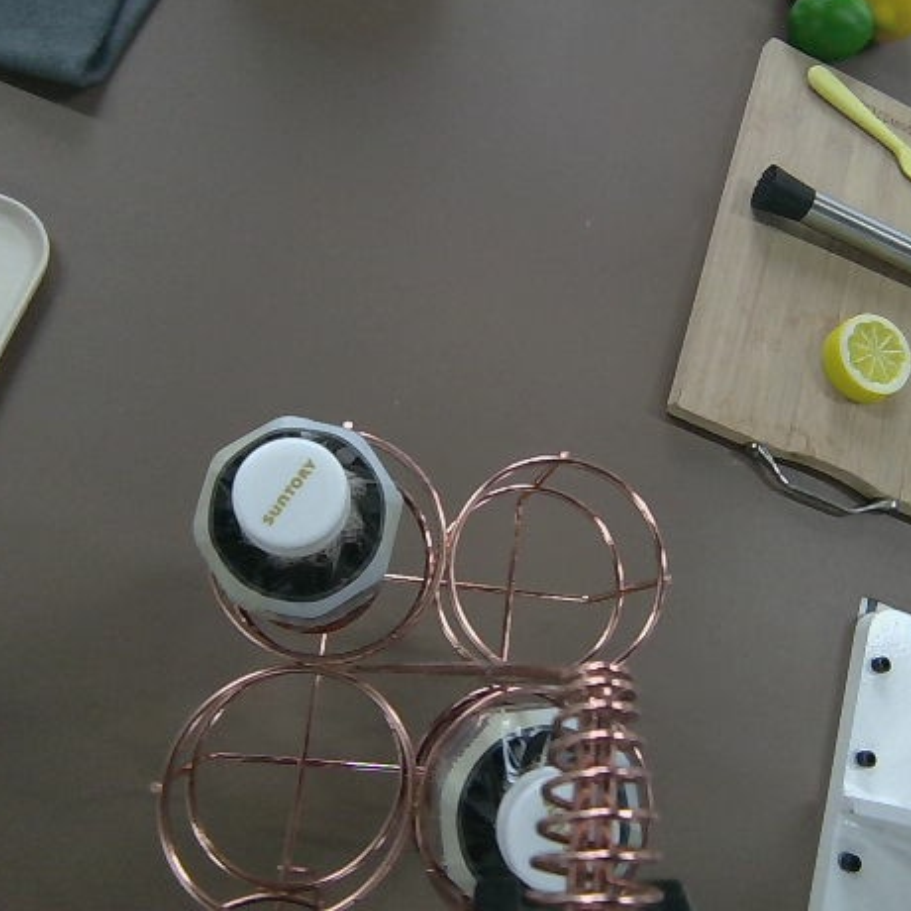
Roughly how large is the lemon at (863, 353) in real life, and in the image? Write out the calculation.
Actual span ≈ 5.7 cm
Opposite edges: (846, 322), (887, 394)
Span in pixels = √((887 − 846)² + (394 − 322)²) = 83 px
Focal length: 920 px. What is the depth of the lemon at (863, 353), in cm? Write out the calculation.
Distance = focal length × actual span / span in pixels = 920 × 5.7 / 83 = 63.2 cm
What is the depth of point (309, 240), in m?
0.577
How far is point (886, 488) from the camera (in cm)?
63.5
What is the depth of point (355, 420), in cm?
55.4
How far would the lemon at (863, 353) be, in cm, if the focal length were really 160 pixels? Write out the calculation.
Distance = focal length × actual span / span in pixels = 160 × 5.7 / 83 = 11.0 cm
